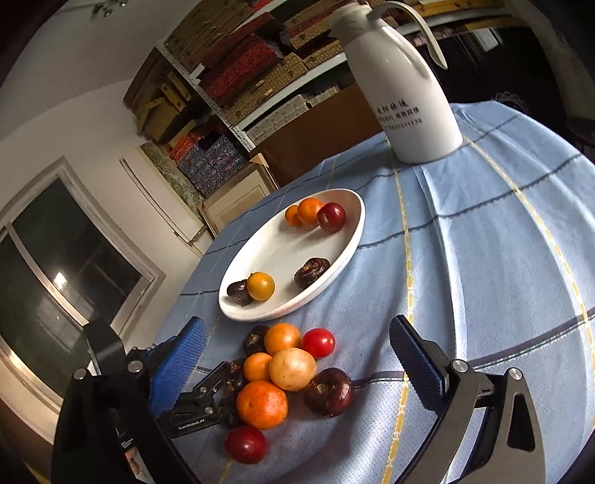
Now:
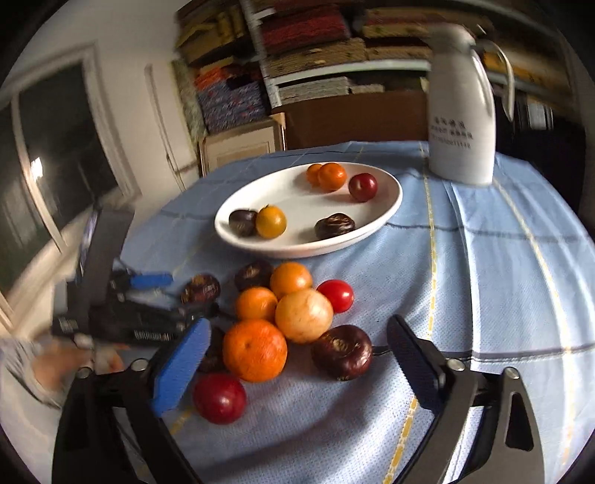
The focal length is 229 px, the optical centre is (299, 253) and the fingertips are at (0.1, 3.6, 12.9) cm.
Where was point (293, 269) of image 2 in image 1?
[278, 330]
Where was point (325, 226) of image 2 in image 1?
[300, 278]
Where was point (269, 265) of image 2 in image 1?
[266, 328]
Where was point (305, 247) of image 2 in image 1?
[289, 303]
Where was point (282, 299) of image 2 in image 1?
[269, 362]
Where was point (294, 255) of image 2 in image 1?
[283, 312]
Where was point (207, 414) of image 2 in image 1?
[238, 458]
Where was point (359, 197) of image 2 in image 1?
[331, 229]
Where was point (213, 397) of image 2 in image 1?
[238, 445]
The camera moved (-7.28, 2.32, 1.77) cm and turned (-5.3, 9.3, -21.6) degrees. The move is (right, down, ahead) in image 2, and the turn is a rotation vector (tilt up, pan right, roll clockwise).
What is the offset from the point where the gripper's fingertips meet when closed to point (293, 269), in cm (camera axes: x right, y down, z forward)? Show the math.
In image 1: (278, 330)
Lens distortion: small
Corrected for the turn = (278, 330) rotated by (5.3, -9.3, 21.6) degrees = (218, 290)
Shift in x = 218 - 293 = -75 px
Pixels from centre = 218 - 299 = -81 px
Depth = (focal length × move right - pixels from centre × move ahead) / shift = (229 × (-7.28) - (-81) × 1.77) / (-75) = (-1667.12 - (-143.37)) / (-75) = -1523.75 / (-75) = 20.3 cm
Right of the camera = (x - centre x) × depth / focal length = (293 - 299) × 20.3 / 229 = -0.5 cm
Down from the camera = (y - centre y) × depth / focal length = (269 - 253) × 20.3 / 229 = 1.4 cm
From the fingertips = (right, down, depth) - fingertips = (-0.5, 1.4, 20.3) - (0.1, 3.6, 12.9) = (-0.6, -2.2, 7.4) cm
Between the fingers? no
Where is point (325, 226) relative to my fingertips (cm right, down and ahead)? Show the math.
In image 1: (300, 278)
Lens distortion: small
Corrected for the turn = (300, 278) rotated by (5.3, -9.3, 21.6) degrees = (258, 249)
Shift in x = 258 - 325 = -67 px
Pixels from centre = 258 - 299 = -41 px
Depth = (focal length × move right - pixels from centre × move ahead) / shift = (229 × (-7.28) - (-41) × 1.77) / (-67) = (-1667.12 - (-72.57)) / (-67) = -1594.55 / (-67) = 23.8 cm
Right of the camera = (x - centre x) × depth / focal length = (325 - 299) × 23.8 / 229 = 2.7 cm
Down from the camera = (y - centre y) × depth / focal length = (226 - 253) × 23.8 / 229 = -2.8 cm
From the fingertips = (right, down, depth) - fingertips = (2.7, -2.8, 23.8) - (0.1, 3.6, 12.9) = (2.6, -6.4, 10.9) cm
Between the fingers? no
